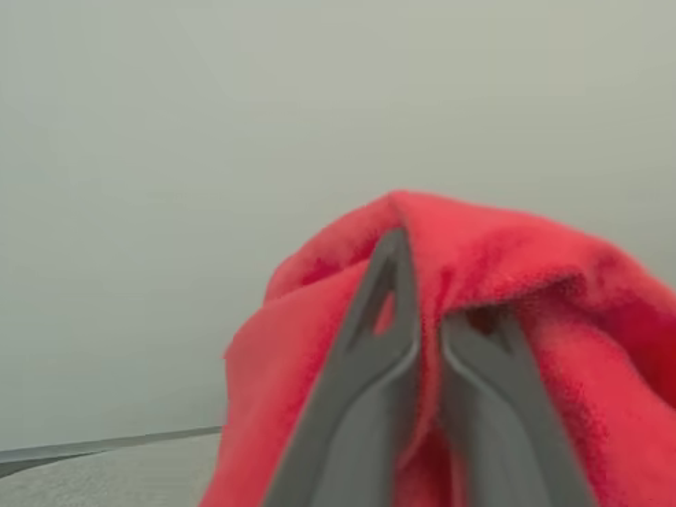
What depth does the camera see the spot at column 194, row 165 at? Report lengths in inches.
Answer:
23.8
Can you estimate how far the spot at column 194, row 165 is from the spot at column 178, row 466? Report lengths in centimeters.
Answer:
27.9
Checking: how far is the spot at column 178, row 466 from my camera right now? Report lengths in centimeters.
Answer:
41.7
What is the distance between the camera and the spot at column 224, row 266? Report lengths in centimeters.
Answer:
66.7
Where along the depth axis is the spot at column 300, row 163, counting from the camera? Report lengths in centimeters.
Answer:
59.4
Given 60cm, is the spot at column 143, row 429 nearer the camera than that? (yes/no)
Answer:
no
